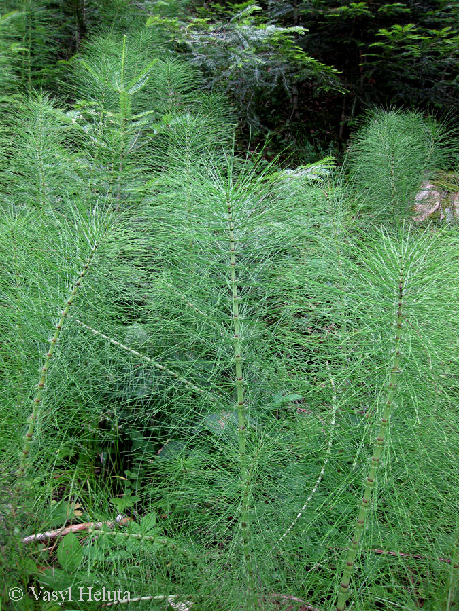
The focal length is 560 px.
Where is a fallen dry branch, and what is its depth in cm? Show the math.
Pixel: (73, 529)
Edge pixels: (22, 540), (128, 518)
Apparent size = √((128 − 22)² + (540 − 518)²) = 108 px
Real size ≈ 21.0 cm
Depth = focal length × real size / apparent size = 560 × 21.0 / 108 = 108.9 cm
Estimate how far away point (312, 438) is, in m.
1.04
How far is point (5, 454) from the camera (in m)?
1.05
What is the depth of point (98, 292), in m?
1.15
